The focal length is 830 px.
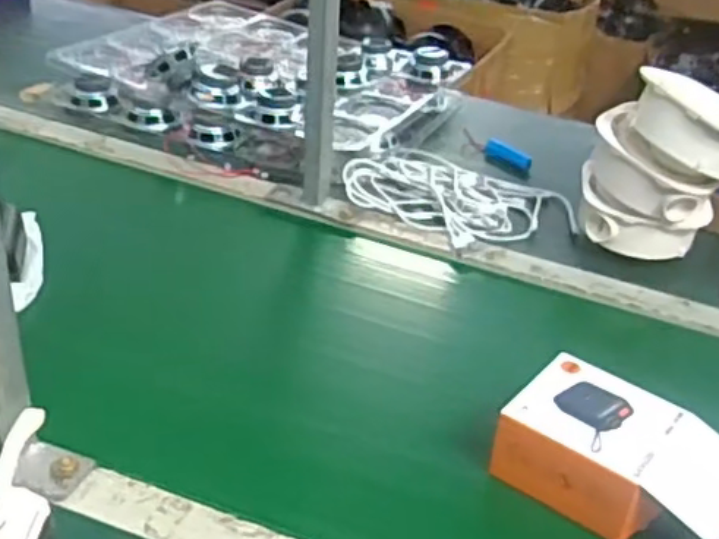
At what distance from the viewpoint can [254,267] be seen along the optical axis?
91.3 cm

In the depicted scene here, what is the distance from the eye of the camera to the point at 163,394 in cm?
80.3

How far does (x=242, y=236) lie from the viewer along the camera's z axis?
0.983m

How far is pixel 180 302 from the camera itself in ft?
2.863

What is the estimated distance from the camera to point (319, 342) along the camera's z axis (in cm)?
82.9

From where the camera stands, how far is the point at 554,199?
1006 mm

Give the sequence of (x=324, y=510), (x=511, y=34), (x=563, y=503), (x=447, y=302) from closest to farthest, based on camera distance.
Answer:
(x=563, y=503)
(x=324, y=510)
(x=447, y=302)
(x=511, y=34)

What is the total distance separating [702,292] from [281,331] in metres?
0.451

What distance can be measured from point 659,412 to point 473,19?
150.5 centimetres

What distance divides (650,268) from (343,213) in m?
0.352

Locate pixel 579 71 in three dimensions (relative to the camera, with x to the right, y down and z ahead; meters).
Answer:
(0.575, -0.513, 2.137)

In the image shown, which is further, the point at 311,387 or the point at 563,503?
the point at 311,387

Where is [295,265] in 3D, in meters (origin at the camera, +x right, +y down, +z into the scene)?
(-0.066, -0.003, 0.908)

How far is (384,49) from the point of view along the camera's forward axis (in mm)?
1236

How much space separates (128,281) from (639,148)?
55.0 cm

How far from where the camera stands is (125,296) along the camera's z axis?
870mm

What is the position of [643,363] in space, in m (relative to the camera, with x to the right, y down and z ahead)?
(0.342, 0.113, 0.957)

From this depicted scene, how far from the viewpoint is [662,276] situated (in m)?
0.909

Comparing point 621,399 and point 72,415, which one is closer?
point 621,399

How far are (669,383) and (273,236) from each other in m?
0.497

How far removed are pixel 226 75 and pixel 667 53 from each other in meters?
1.822

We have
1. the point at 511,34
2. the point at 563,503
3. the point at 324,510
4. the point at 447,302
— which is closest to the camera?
the point at 563,503

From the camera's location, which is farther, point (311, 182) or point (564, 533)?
point (311, 182)
